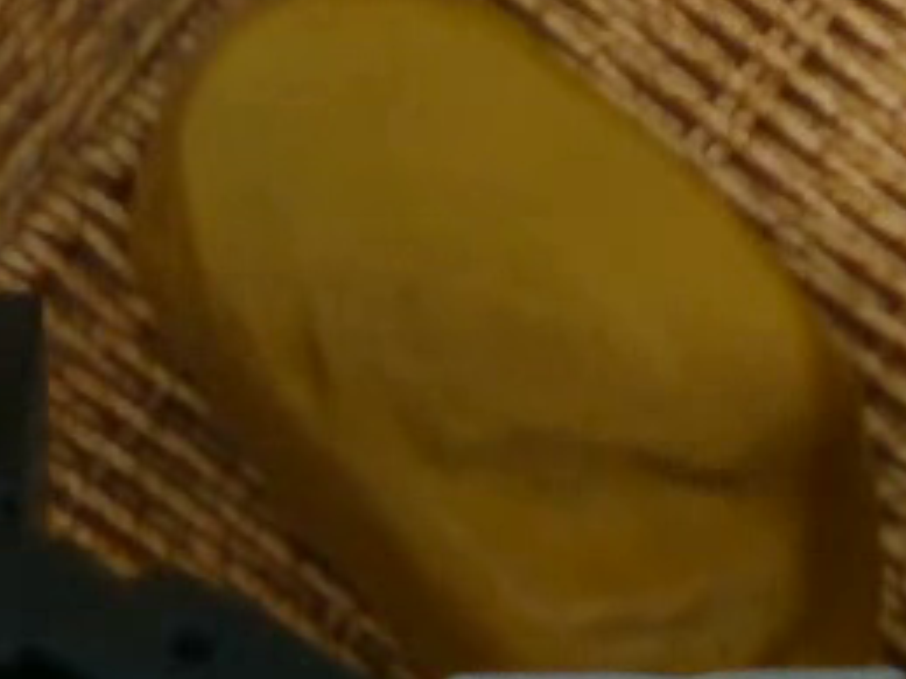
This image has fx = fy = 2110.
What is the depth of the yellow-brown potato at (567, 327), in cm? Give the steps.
Actual size ≈ 5.2 cm
Endpoints: (321, 545), (718, 196)
Size in the image = √((718 - 321)² + (545 - 196)²) = 529 px
Depth = focal length × actual size / size in the image = 2110 × 5.2 / 529 = 20.7 cm
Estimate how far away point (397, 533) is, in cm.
20.0
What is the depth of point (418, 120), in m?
0.21
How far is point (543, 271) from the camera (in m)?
0.20
